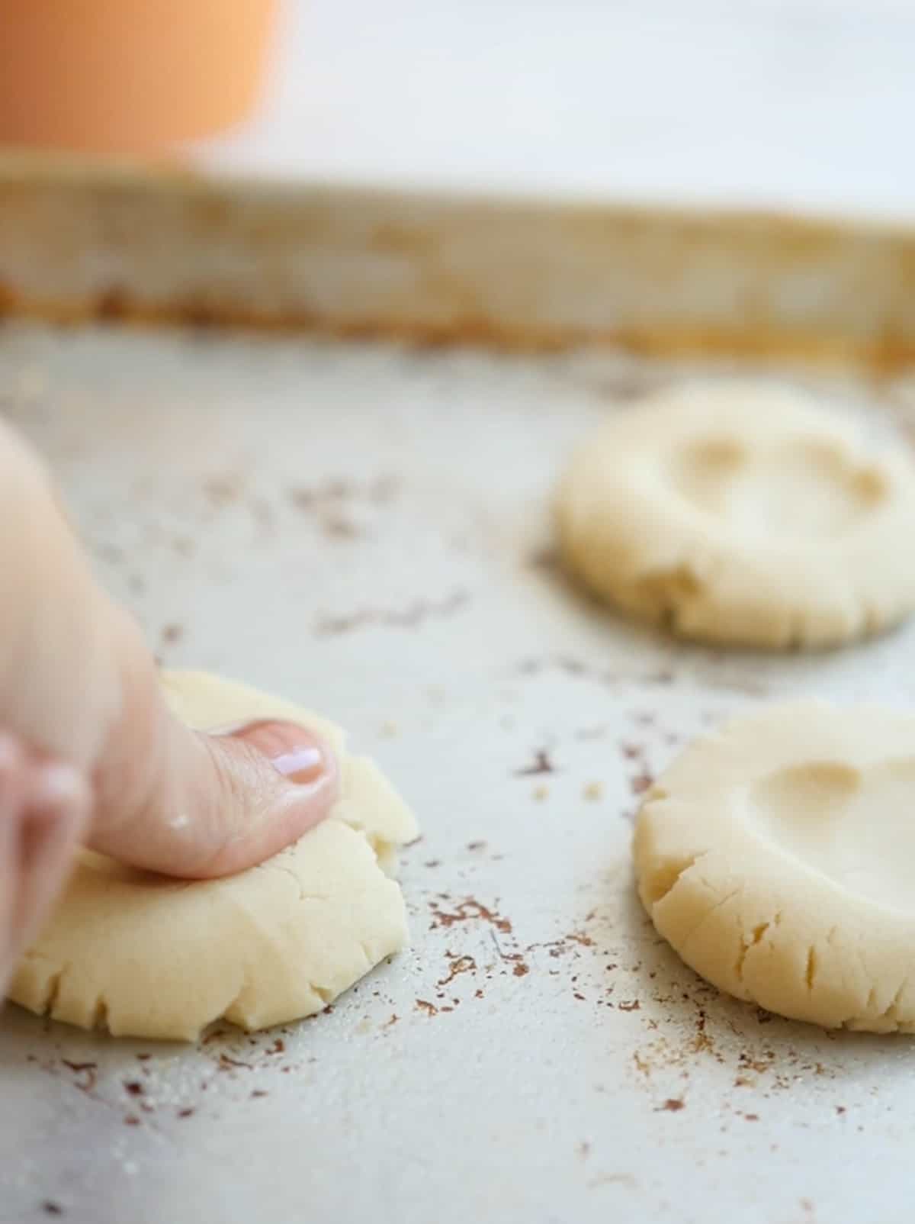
The maximum extent of the thumbprint indentation in dough located at (777, 484) is roughly 4.0 cm.
The span of the raw cookie dough located at (229, 918) from edge to edge is 5.6 cm.
In the comparison between the raw cookie dough located at (229, 918) and the thumbprint indentation in dough located at (777, 484), the closer to the camera is the raw cookie dough.
